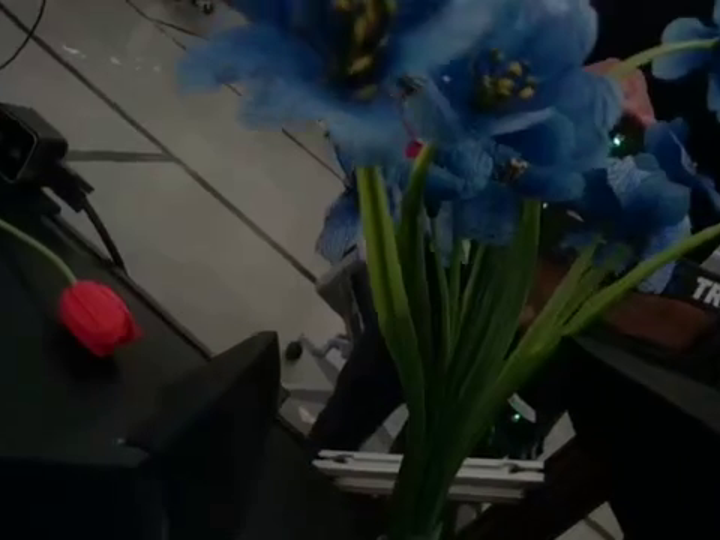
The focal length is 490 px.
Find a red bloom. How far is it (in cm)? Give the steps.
Pixel: (93, 309)
Endpoints: (77, 284), (114, 349)
Size in pixels = √((114 − 77)² + (349 − 284)²) = 75 px
True size ≈ 4.5 cm
Distance = focal length × true size / size in pixels = 490 × 4.5 / 75 = 29.4 cm
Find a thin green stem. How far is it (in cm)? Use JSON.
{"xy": [680, 47], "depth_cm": 13.1}
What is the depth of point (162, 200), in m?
2.108
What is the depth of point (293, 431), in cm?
35.9
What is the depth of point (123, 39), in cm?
337.2
